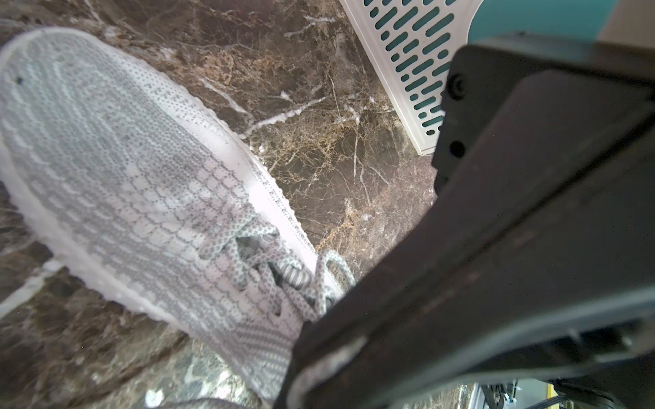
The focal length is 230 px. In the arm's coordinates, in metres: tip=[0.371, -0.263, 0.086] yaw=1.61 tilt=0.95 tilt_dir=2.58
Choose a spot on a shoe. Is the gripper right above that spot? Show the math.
Shoe: at (151, 202)
Spot straight below the gripper: (252, 310)
Offset right in the picture ≈ -0.063 m
Offset up in the picture ≈ 0.050 m
Picture right, in the arm's axes = (cos(yaw), sin(yaw)) = (cos(1.61), sin(1.61)) = (-0.039, 0.999)
Picture up, in the arm's axes = (-sin(yaw), cos(yaw)) = (-0.999, -0.039)
Move = offset right × picture right + offset up × picture up = -0.063 × (-0.039, 0.999) + 0.050 × (-0.999, -0.039) = (-0.047, -0.065) m
Target = tip + move = (0.371, -0.263) + (-0.047, -0.065) = (0.324, -0.328) m
Length of the move = √((-0.047)² + (-0.065)²) = 0.080 m
Lined up (within 0.02 m)? 0.080 ≥ 0.02, so no
